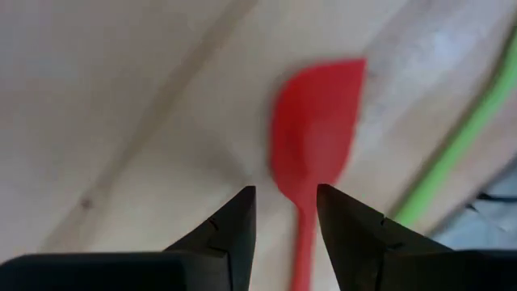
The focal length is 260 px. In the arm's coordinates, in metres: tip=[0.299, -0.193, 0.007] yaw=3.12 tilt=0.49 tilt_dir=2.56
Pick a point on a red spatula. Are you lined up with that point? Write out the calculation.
Red spatula: at (311, 128)
Going straight down, the gripper lands at: (272, 177)
Offset right in the image ≈ 0.018 m
Offset up in the image ≈ 0.020 m
Image right, in the arm's axes = (cos(yaw), sin(yaw)) = (cos(3.12), sin(3.12)) = (-1.000, 0.022)
Image up, in the arm's axes = (-sin(yaw), cos(yaw)) = (-0.022, -1.000)
Move = offset right · image right + offset up · image up = 0.018 · (-1.000, 0.022) + 0.020 · (-0.022, -1.000) = (-0.018, -0.020) m
Goal = tip + move = (0.299, -0.193) + (-0.018, -0.020) = (0.281, -0.213) m
Length of the move = √((-0.018)² + (-0.020)²) = 0.027 m
Lined up (within 0.02 m)? 0.027 ≥ 0.02, so no
